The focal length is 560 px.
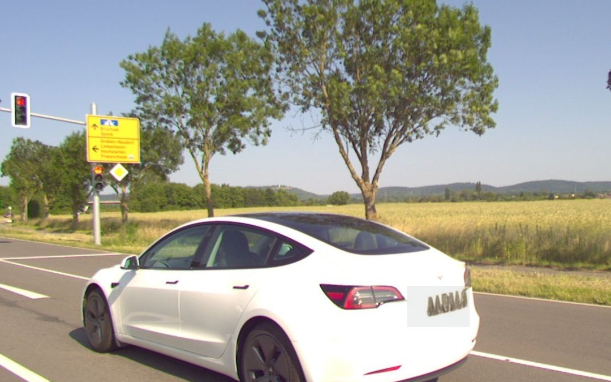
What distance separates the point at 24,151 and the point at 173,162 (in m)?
29.5

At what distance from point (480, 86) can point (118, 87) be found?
21.5m

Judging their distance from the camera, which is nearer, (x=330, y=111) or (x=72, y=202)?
(x=330, y=111)

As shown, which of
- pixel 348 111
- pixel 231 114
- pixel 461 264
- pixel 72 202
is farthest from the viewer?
pixel 72 202

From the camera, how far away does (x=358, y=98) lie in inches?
900

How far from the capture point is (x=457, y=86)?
23.2 meters

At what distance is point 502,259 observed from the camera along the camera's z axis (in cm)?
389

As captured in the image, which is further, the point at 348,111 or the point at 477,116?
the point at 477,116

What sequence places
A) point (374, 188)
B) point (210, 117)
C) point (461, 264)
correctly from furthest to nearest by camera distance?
point (210, 117) > point (374, 188) > point (461, 264)

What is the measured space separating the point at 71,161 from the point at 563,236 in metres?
38.9

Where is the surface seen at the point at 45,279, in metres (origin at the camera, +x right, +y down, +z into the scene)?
(-5.72, 1.92, 13.17)

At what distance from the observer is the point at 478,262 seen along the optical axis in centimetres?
374

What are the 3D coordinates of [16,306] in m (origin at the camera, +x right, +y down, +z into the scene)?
(-4.46, 1.75, 9.27)

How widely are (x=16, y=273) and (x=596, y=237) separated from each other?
19334 mm

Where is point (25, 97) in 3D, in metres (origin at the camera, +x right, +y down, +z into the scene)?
(-11.34, -3.70, 24.50)

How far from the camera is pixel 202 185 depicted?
35.5 m

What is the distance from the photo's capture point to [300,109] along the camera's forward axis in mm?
28281

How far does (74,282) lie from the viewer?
12625 mm

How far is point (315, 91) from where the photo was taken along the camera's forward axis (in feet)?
88.4

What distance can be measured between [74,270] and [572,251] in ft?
48.4

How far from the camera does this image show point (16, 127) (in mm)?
24214

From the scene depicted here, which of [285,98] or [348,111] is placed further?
[285,98]

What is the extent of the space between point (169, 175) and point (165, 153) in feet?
7.25
